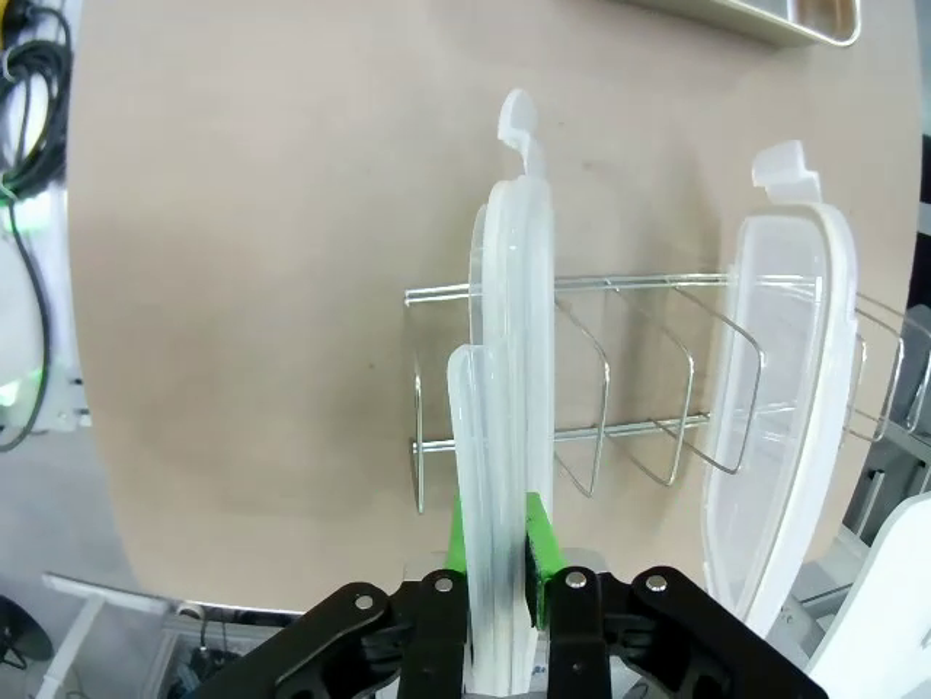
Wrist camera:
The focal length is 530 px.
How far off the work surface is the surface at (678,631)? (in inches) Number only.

8.4

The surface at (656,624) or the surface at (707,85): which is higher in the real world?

surface at (656,624)

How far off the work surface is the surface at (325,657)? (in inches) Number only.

8.2

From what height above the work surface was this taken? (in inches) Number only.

10.7

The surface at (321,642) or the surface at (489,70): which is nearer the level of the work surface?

surface at (489,70)

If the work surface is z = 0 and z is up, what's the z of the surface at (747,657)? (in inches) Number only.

8.9

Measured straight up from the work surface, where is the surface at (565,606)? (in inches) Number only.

8.0

